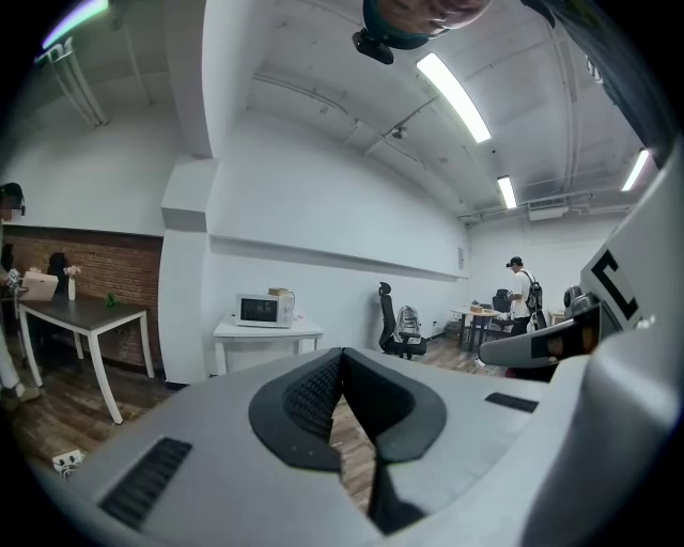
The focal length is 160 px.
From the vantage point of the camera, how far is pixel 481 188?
2657 millimetres

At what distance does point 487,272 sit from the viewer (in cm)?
347.9

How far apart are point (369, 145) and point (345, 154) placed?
1.350 feet

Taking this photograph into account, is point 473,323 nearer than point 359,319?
No

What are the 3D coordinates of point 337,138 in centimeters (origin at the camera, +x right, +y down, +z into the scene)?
(-4.6, -186.9, 188.4)

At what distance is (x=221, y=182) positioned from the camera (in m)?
1.22

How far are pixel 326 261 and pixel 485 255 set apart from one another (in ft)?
14.79

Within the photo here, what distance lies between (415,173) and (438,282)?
7.318 ft

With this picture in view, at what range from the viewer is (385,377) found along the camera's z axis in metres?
0.07

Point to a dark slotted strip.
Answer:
[150,481]

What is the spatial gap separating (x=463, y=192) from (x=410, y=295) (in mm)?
2763

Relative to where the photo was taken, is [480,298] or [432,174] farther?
[480,298]

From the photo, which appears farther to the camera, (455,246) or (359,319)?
(455,246)

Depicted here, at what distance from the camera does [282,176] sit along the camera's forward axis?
1519mm

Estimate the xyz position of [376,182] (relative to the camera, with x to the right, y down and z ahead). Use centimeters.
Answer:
(54.1, -133.6, 219.9)

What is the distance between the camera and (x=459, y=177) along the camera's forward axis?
253.1 centimetres

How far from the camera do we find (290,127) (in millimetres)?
1548

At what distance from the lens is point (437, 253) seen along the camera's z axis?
297.0 cm
